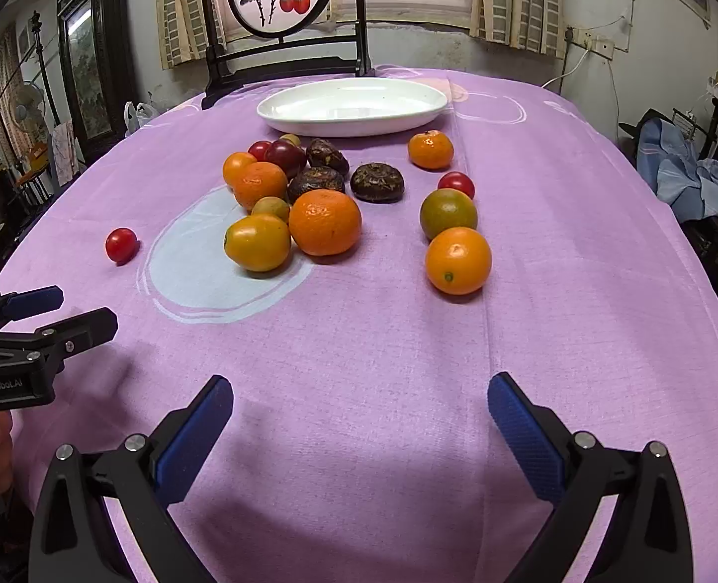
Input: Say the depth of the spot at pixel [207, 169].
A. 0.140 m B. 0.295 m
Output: B.
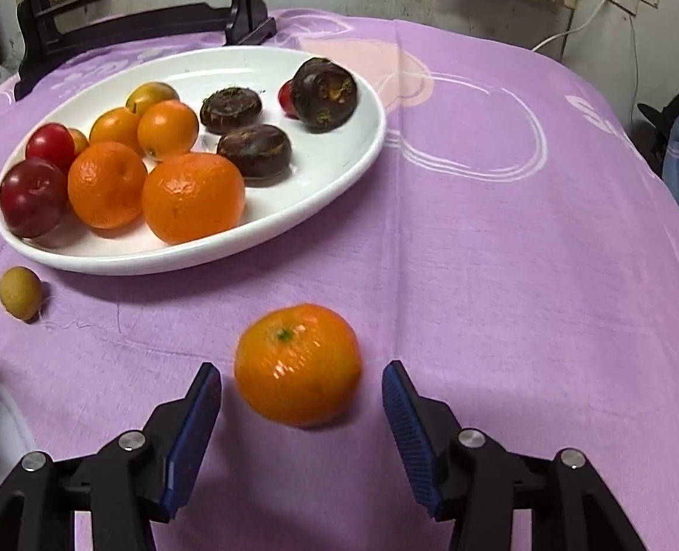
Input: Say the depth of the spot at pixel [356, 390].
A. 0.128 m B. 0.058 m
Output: A.
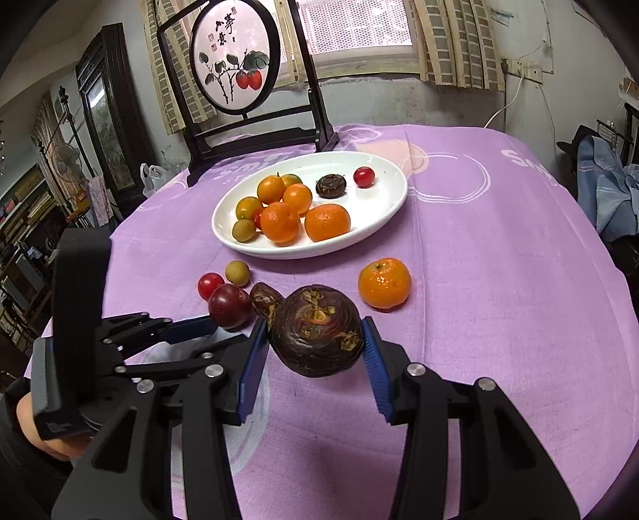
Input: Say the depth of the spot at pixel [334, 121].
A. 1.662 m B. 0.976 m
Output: B.
